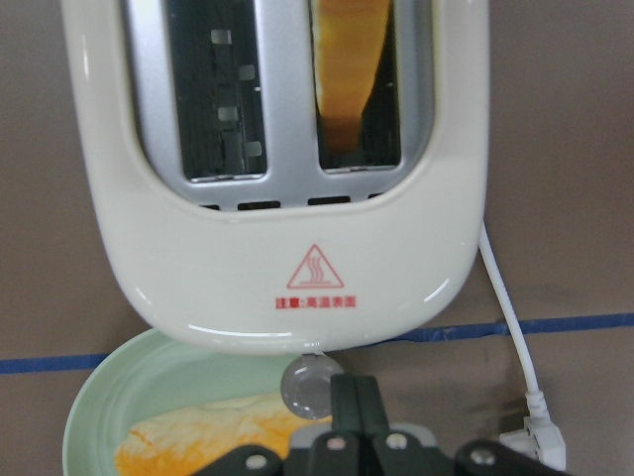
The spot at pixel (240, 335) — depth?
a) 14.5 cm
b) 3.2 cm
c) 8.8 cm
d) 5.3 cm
a
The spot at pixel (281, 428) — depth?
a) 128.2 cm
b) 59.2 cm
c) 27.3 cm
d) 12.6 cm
c
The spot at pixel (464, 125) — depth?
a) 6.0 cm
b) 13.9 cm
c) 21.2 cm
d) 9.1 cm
b
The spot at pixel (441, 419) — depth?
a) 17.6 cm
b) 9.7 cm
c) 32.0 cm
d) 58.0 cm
c
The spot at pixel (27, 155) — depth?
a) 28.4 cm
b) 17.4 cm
a
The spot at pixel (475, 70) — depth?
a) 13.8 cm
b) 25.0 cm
a
